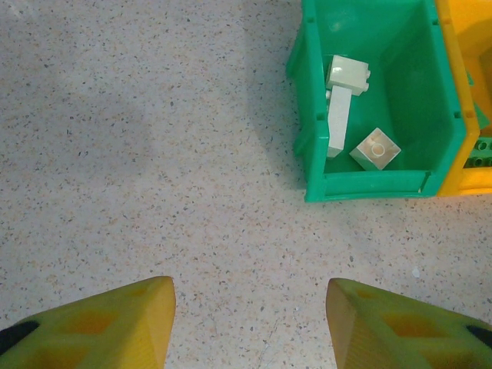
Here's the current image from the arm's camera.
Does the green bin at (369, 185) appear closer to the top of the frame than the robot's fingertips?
Yes.

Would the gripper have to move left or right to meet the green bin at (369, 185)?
Right.

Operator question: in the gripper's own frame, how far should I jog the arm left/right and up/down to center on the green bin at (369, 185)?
Right: 103mm, then down: 47mm.

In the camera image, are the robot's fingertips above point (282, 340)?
Yes.

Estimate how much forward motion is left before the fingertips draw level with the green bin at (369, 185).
166mm.

